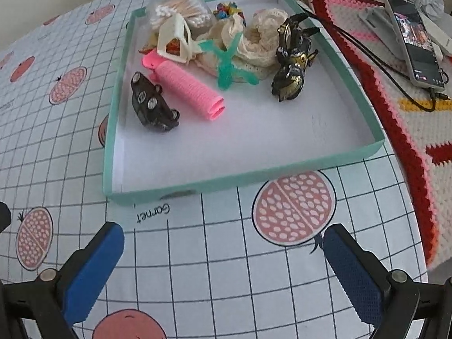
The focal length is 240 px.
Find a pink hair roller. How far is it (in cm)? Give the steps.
Position in the image: (196, 93)
Opposite edges: (175, 93), (190, 74)
Size in pixels = sqrt((190 - 175)**2 + (93 - 74)**2) = 24 px
True size ~ 2.2 cm
Depth = focal length * true size / size in pixels = 240 * 2.2 / 24 = 22.0 cm
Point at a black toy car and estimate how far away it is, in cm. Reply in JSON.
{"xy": [155, 115], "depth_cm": 19.8}
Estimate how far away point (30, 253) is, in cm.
15.9
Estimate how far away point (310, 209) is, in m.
0.16
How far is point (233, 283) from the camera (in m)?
0.14
